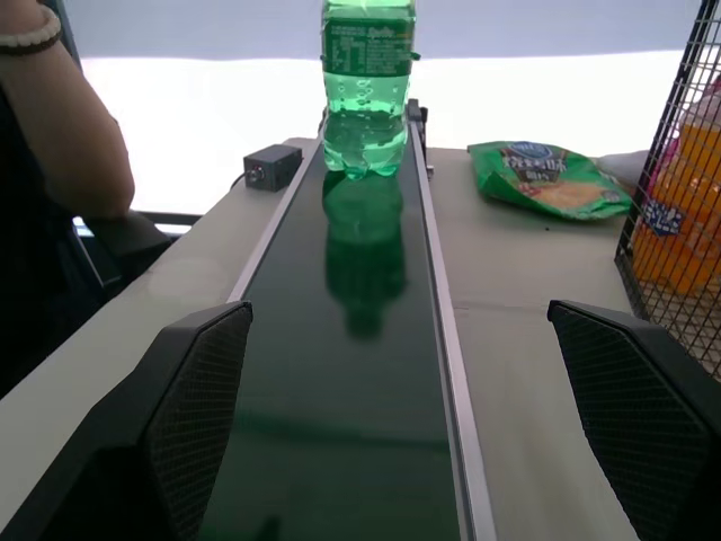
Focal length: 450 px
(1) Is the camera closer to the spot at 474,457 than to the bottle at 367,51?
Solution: Yes.
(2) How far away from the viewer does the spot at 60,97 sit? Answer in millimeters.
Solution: It's 464 millimeters away.
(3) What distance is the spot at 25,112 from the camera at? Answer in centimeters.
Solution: Close to 46.3 centimeters.
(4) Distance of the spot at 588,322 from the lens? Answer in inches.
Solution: Around 3.4 inches.
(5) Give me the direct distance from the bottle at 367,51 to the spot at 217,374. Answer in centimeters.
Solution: Around 23.6 centimeters.
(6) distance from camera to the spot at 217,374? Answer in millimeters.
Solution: Looks like 81 millimeters.
